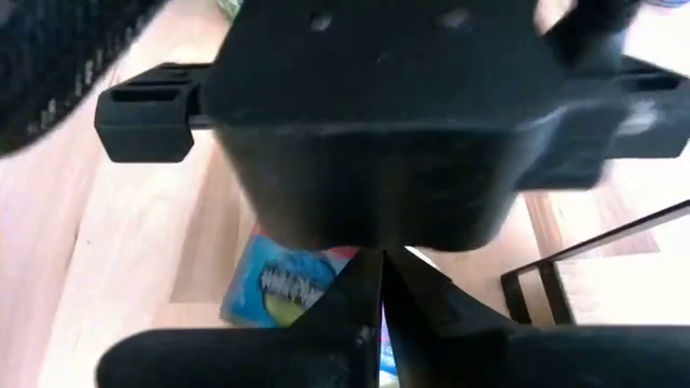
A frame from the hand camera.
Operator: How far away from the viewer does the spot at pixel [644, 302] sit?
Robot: The depth is 17 cm.
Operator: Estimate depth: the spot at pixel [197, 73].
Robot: The camera is 12 cm from the spot at pixel [197, 73].
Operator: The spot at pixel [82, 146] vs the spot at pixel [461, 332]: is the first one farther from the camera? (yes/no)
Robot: Yes
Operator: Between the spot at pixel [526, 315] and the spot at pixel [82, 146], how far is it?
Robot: 28 cm or so.
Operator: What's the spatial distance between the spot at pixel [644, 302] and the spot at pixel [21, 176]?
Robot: Close to 33 cm.
